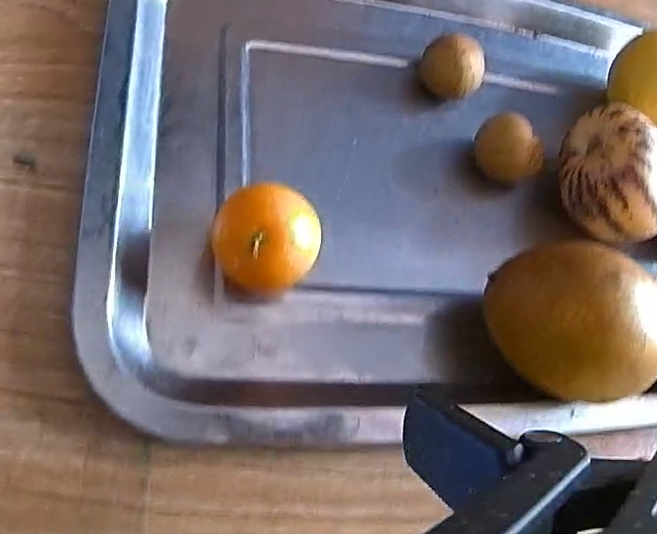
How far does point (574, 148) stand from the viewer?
24.6cm

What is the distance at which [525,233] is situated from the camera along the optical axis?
25.6 cm

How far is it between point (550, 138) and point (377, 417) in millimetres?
155

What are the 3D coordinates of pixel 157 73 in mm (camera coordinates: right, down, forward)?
(-62, -73, 231)

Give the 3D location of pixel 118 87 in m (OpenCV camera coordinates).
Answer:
(-0.071, -0.062, 0.211)

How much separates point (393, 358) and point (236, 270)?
6.4 cm

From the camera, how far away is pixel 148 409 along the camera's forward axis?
0.586ft

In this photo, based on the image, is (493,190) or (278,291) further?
(493,190)

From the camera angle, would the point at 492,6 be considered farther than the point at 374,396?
Yes

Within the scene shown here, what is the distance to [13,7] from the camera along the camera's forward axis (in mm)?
227

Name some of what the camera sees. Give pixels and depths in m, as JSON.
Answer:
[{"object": "steel tray", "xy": [121, 160], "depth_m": 0.202}]

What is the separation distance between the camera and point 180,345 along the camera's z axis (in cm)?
20.1

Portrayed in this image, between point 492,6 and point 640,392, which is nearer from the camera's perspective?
point 640,392

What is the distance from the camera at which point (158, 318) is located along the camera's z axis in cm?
20.2

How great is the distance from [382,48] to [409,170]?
58mm

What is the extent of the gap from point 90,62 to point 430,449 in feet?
0.613

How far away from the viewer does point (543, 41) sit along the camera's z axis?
301 mm

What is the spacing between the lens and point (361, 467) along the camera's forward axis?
205mm
